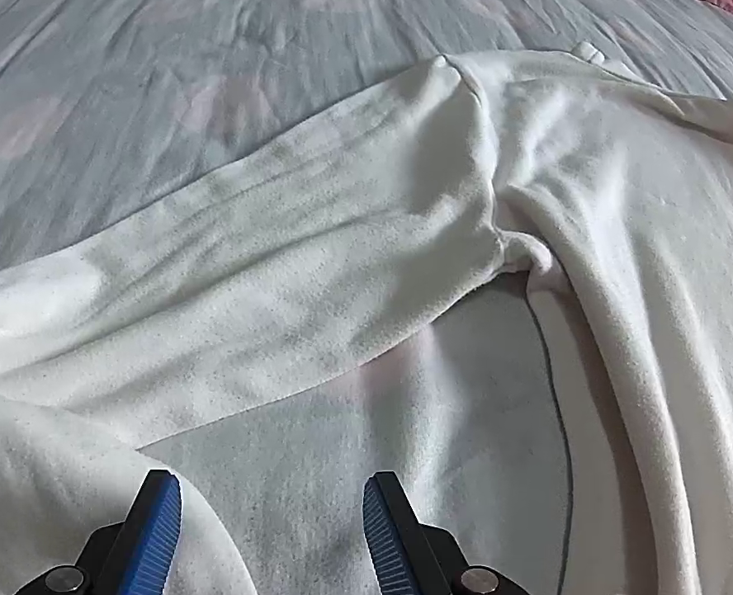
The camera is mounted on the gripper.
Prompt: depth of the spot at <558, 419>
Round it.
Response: Roughly 18 centimeters.

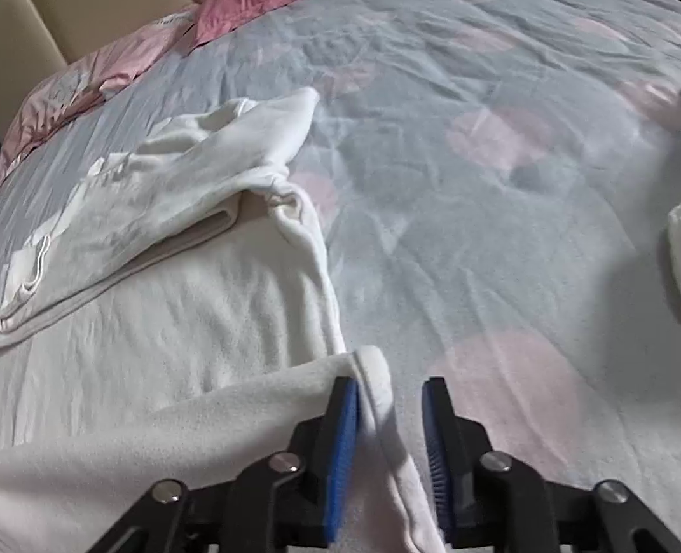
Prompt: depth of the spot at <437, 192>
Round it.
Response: Roughly 22 centimeters.

